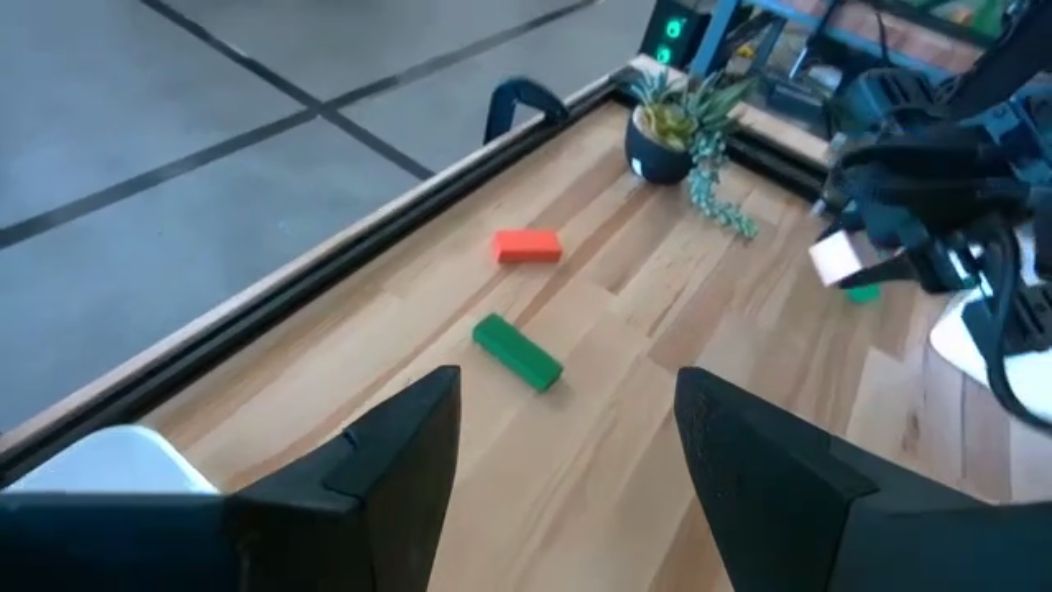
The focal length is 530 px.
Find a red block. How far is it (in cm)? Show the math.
Pixel: (528, 245)
Endpoints: (493, 245), (559, 245)
Apparent size = 559 - 493 = 66 px
Real size ≈ 6.3 cm
Distance = focal length * real size / apparent size = 530 * 6.3 / 66 = 50.6 cm
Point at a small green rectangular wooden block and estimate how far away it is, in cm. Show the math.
Pixel: (528, 360)
Endpoints: (480, 323), (555, 382)
Apparent size = sqrt((555 - 480)^2 + (382 - 323)^2) = 95 px
Real size ≈ 7.6 cm
Distance = focal length * real size / apparent size = 530 * 7.6 / 95 = 42.4 cm
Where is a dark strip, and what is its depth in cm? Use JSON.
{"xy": [119, 191], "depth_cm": 160.7}
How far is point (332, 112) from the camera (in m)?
2.11
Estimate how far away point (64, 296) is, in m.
1.33
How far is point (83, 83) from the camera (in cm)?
192.4
